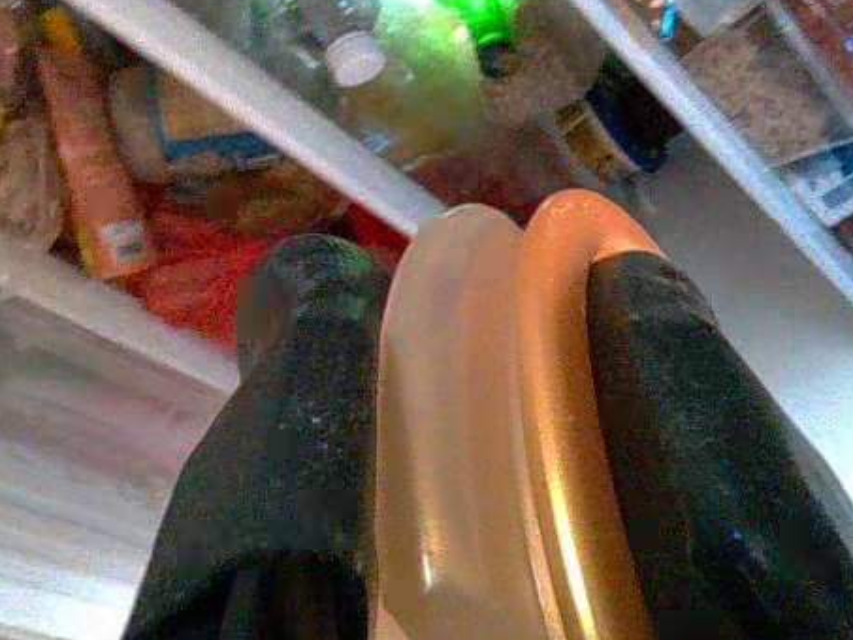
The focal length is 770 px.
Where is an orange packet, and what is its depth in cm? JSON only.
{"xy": [110, 224], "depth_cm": 47.8}
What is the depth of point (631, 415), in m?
0.070
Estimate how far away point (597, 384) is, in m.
0.078
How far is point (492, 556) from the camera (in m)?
0.068
